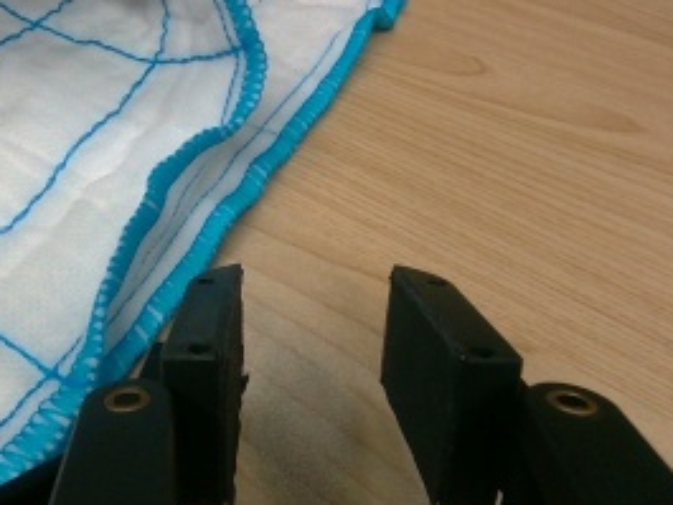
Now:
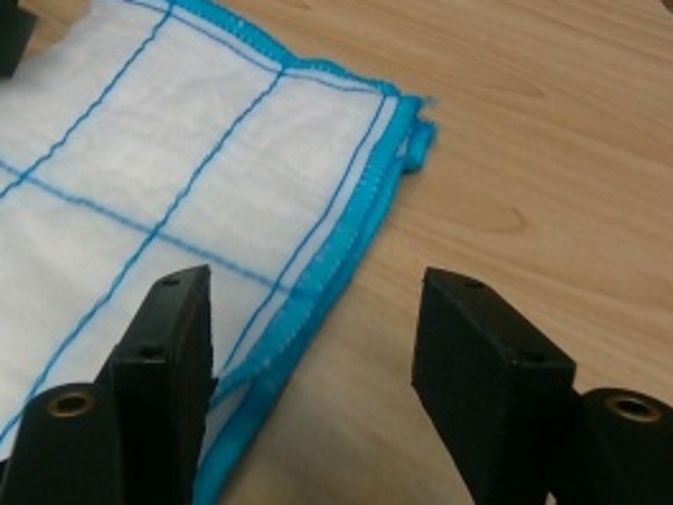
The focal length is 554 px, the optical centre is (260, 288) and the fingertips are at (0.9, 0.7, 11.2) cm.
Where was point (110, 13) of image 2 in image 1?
out of view
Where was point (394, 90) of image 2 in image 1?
out of view
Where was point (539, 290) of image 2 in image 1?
[495, 115]
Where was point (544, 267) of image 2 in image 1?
[501, 100]
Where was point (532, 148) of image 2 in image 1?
[492, 14]
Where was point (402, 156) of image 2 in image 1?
[376, 12]
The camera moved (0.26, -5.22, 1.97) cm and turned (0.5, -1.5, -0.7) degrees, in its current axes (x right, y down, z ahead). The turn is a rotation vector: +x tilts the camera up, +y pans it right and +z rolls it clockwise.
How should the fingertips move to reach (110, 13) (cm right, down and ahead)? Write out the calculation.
Same point in image 1: out of view, so can't triangulate
Depth by eye: about 19.8 cm
Right of the camera = (x - centre x) * depth / focal length = (110 - 260) * 19.8 / 554 = -5.4 cm
Down from the camera = (y - centre y) * depth / focal length = (13 - 288) * 19.8 / 554 = -9.8 cm
From the fingertips = (right, down, depth) - fingertips = (-5.4, -9.8, 19.8) - (0.9, 0.7, 11.2) = (-6.3, -10.5, 8.6) cm
Would the fingertips close on that exact spot? no
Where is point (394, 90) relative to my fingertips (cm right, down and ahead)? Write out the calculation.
Same point in image 1: out of view, so can't triangulate
Depth by eye: about 17.9 cm
Right of the camera = (x - centre x) * depth / focal length = (394 - 260) * 17.9 / 554 = 4.3 cm
Down from the camera = (y - centre y) * depth / focal length = (90 - 288) * 17.9 / 554 = -6.4 cm
From the fingertips = (right, down, depth) - fingertips = (4.3, -6.4, 17.9) - (0.9, 0.7, 11.2) = (3.4, -7.1, 6.7) cm
Would the fingertips close on that exact spot? no
